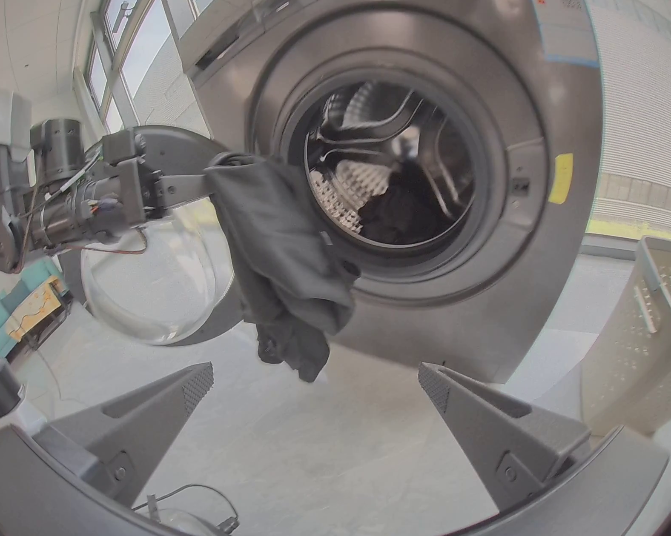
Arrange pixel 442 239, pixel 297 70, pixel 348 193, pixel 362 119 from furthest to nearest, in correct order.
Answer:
pixel 348 193 → pixel 362 119 → pixel 442 239 → pixel 297 70

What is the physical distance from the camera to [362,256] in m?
0.417

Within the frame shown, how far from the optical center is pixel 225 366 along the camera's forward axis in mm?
651

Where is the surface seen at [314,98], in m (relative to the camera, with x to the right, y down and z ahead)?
(-0.022, -0.217, 0.237)

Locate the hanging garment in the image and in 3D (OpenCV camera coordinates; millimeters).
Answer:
(280, 254), at (-42, -10, 164)

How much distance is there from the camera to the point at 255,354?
0.671 m

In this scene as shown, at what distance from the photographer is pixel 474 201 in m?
0.239

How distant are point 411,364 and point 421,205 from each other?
37.7cm

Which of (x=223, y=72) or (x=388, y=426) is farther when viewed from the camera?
(x=388, y=426)

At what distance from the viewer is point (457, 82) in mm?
166

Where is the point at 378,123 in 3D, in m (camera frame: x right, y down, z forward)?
(0.112, -0.351, 0.479)

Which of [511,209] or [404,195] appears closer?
[511,209]

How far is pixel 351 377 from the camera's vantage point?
1.821 feet

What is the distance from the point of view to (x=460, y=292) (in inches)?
13.03

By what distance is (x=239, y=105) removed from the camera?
0.922ft

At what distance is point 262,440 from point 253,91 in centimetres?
72.2

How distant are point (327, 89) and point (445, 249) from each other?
0.886 ft

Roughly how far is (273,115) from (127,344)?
4.205 ft
